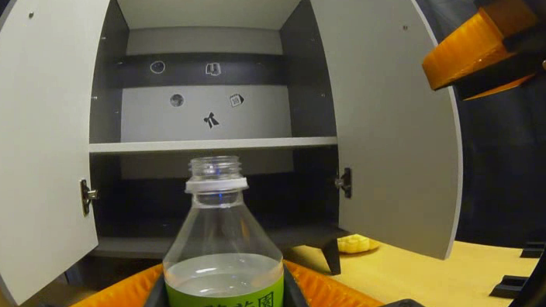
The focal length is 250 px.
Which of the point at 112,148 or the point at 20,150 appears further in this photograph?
the point at 112,148

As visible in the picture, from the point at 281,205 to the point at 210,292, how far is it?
24.29 inches

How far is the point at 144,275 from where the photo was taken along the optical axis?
4.35 inches

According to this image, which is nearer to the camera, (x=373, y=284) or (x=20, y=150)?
(x=20, y=150)

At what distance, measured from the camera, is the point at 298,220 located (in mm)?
564

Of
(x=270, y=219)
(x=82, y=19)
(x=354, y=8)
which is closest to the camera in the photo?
(x=82, y=19)

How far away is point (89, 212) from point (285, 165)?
506mm

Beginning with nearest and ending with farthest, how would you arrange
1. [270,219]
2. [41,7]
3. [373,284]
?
[41,7] → [373,284] → [270,219]

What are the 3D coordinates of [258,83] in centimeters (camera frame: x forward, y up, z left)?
(72.2, 24.0, 3.8)

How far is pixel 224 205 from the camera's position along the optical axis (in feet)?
0.36

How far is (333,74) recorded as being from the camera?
0.47 metres

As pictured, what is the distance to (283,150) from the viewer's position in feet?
2.25

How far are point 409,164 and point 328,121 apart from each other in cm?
24.8

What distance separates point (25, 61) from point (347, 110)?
0.50 meters

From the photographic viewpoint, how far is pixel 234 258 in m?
0.10

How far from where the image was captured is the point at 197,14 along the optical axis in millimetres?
592

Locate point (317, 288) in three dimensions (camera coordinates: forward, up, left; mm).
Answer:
(106, -75, -26)

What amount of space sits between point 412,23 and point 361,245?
566mm

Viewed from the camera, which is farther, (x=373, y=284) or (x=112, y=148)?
(x=373, y=284)

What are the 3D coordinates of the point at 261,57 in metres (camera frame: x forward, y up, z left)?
(0.727, 0.340, 0.025)

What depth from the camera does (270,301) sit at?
9.4 centimetres

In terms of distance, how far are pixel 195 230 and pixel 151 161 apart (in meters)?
0.56

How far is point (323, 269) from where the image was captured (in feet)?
1.74
